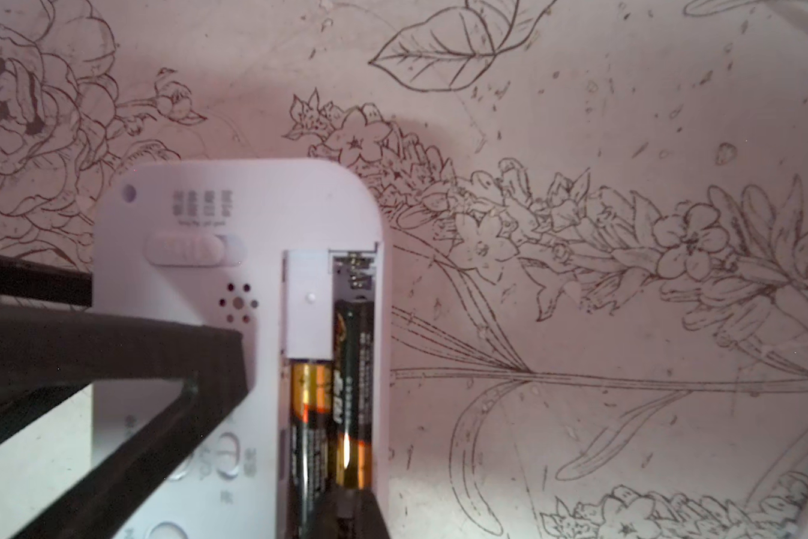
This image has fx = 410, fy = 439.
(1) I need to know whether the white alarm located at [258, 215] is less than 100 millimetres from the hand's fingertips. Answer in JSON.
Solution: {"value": true}
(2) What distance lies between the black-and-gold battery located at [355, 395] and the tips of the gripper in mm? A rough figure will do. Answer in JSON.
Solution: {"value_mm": 27}
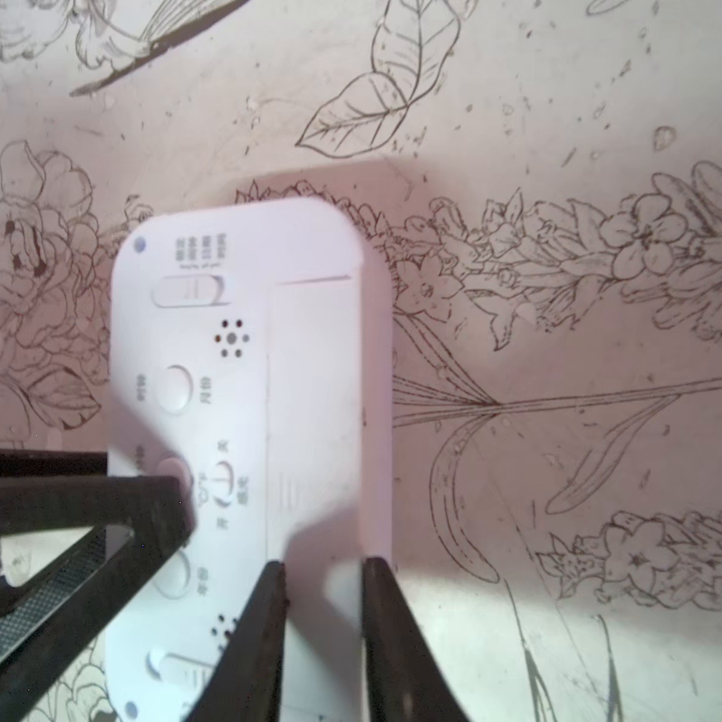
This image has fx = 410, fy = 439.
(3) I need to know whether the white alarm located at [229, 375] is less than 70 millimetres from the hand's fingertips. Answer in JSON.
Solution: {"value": true}
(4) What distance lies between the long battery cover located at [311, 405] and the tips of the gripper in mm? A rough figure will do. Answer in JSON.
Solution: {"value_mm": 39}
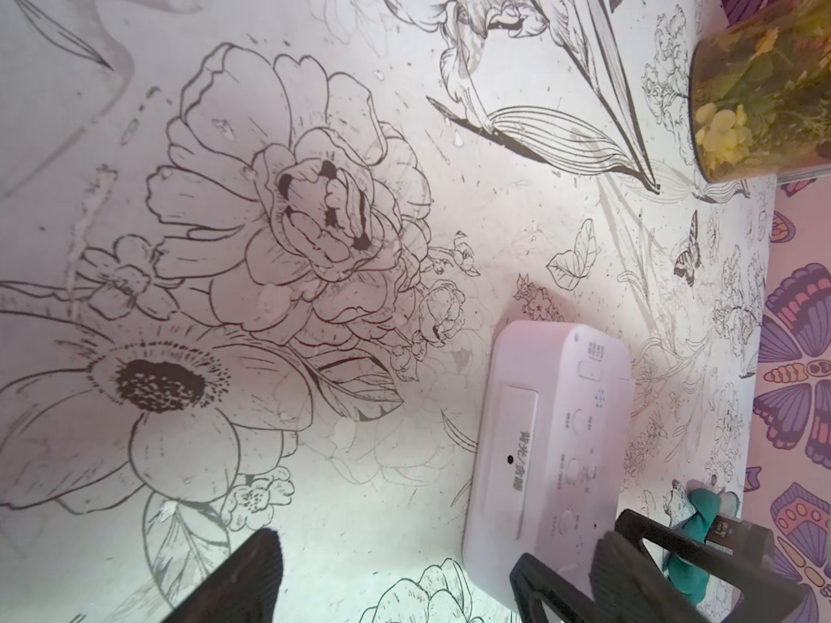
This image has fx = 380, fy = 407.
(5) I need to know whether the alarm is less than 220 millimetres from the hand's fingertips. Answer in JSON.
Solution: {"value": true}
